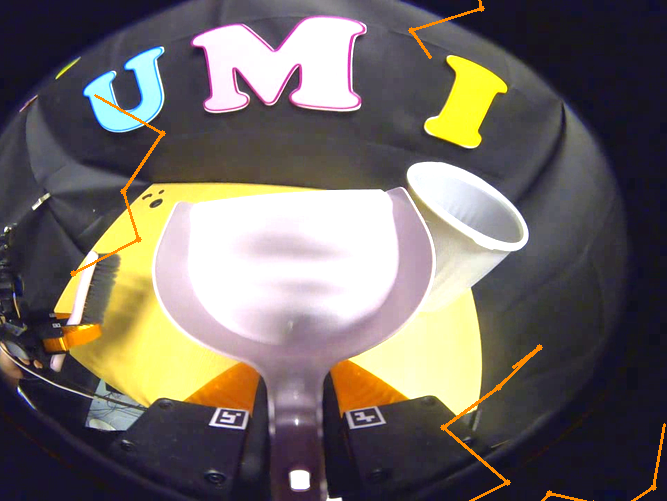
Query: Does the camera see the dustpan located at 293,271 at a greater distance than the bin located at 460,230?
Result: no
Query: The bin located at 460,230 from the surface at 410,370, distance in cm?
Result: 30.1 cm
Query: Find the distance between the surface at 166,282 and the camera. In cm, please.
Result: 11.6 cm
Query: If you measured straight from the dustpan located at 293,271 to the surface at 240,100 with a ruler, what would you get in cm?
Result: 46.4 cm
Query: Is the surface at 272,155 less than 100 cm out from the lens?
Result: yes
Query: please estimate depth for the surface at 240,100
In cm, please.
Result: 35.0 cm
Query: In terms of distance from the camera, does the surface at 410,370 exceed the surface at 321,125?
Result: no
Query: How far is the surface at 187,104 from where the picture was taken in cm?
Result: 32.8 cm
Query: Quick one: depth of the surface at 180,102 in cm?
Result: 31.6 cm
